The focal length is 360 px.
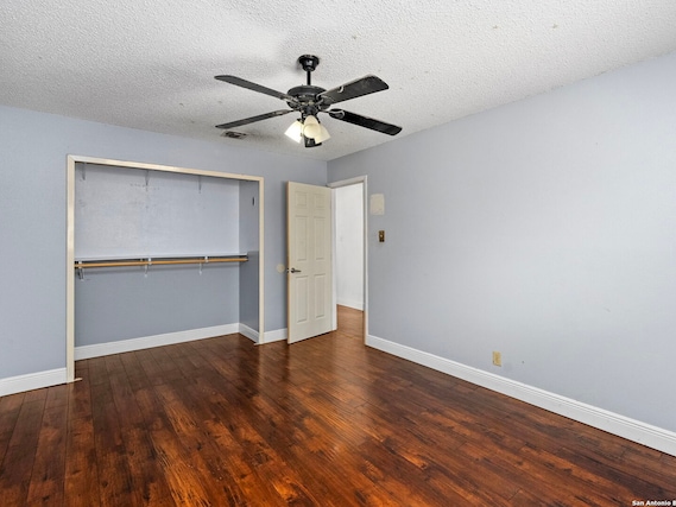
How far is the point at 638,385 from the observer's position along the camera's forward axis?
7.35ft

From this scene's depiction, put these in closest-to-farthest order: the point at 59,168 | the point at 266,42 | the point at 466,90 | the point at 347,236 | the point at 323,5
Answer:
the point at 323,5 < the point at 266,42 < the point at 466,90 < the point at 59,168 < the point at 347,236

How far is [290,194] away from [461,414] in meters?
3.06

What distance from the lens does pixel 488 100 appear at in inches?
113

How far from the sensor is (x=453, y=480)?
1.93 meters

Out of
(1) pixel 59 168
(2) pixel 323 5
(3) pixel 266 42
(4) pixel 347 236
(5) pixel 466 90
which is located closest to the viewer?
(2) pixel 323 5

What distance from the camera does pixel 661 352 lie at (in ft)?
7.06

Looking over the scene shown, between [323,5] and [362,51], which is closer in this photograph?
[323,5]

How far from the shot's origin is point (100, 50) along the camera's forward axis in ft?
7.29

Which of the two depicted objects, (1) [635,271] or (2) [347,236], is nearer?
(1) [635,271]

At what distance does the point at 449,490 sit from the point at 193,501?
1313mm

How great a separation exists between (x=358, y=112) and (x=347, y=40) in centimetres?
113

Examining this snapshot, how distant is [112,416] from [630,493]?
3.35 metres

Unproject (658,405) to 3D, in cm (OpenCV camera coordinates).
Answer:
(202, 96, 216)

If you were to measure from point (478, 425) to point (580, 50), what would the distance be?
8.29ft

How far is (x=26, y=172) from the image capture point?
3.25 meters

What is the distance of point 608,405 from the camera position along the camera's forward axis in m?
2.37

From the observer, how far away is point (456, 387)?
10.3ft

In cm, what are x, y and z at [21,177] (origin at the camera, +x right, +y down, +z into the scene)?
(-274, -66, 323)

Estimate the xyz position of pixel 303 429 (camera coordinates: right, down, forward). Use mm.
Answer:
(-235, 1224, 2498)

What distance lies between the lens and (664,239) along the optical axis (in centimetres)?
212

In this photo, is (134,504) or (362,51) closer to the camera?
(134,504)

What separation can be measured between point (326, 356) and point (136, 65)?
3.14m
